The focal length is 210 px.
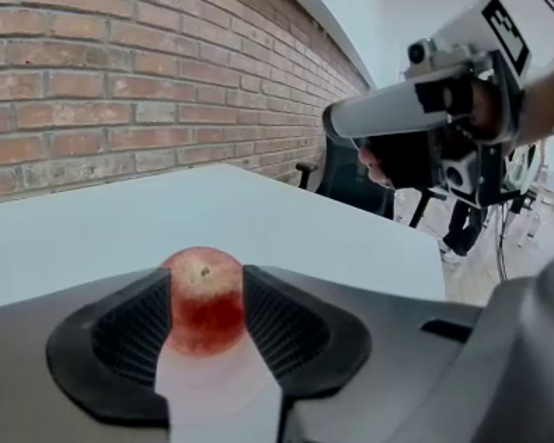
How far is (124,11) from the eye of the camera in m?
0.205

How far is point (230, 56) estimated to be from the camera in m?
0.488

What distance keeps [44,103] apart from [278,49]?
797mm

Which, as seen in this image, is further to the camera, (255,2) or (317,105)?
(317,105)

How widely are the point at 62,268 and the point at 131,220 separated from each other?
130 mm

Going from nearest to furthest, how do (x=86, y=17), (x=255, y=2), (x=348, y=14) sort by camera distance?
(x=86, y=17) < (x=255, y=2) < (x=348, y=14)

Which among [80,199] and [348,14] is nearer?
[80,199]

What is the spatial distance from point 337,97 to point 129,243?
167.8 centimetres

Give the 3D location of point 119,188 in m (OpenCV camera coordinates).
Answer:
(-0.312, -0.055, 0.346)

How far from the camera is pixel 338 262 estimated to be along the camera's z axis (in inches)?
12.07

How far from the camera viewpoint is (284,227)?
363mm

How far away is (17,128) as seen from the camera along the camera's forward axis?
0.153 m

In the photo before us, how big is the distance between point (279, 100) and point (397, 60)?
3108mm

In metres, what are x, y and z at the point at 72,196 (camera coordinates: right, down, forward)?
(-0.365, -0.025, 0.269)

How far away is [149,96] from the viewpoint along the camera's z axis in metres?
0.343

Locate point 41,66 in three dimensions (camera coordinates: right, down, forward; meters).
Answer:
(-0.368, -0.237, 0.140)

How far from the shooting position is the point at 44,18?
0.324ft

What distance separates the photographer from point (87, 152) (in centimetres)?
28.3

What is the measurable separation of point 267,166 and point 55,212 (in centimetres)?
77.9

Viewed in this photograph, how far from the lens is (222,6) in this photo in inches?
15.03

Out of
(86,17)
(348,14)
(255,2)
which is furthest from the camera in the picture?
(348,14)

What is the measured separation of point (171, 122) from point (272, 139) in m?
0.505

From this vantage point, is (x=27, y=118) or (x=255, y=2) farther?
(x=255, y=2)
